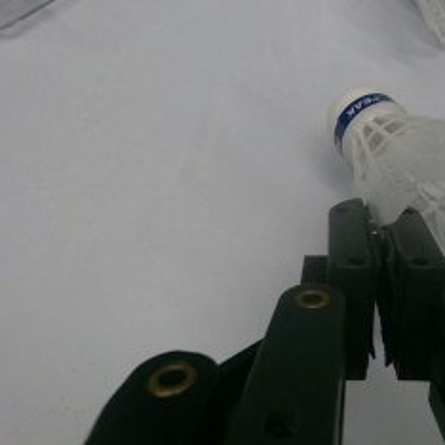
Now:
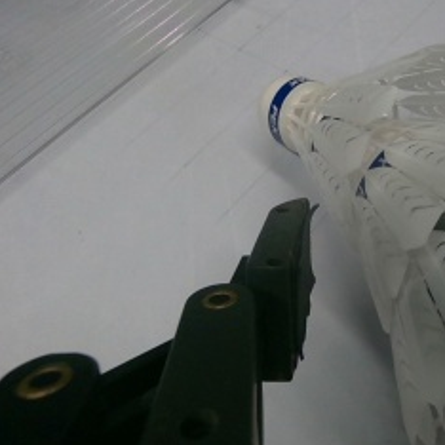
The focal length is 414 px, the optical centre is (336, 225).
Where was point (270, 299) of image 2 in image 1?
on the gripper
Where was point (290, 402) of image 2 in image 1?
[359, 69]
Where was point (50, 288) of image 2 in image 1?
[182, 13]
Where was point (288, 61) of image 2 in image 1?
out of view
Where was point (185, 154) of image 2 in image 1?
out of view
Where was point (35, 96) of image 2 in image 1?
out of view
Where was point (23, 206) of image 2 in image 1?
out of view
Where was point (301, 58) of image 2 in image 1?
out of view
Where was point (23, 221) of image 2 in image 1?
out of view
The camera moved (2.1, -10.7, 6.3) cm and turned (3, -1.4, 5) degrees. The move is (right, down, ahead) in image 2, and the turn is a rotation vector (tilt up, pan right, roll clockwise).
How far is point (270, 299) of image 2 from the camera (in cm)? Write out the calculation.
Same point in image 1: it moves with the camera, so can't triangulate
Depth ≈ 7.6 cm
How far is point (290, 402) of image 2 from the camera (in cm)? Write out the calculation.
Same point in image 1: (359, 69)
Lens distortion: small
Corrected for the turn = (359, 69) rotated by (-3, 1.4, -5) degrees = (356, 91)
Shift in y = 91 − 402 = -311 px
Pixels from centre = 91 − 225 = -134 px
Depth = (focal length × move down − pixels from centre × move ahead) / shift = (414 × (-10.7) − (-134) × 6.3) / (-311) = (-4429.8 − (-844.2)) / (-311) = -3585.6 / (-311) = 11.5 cm
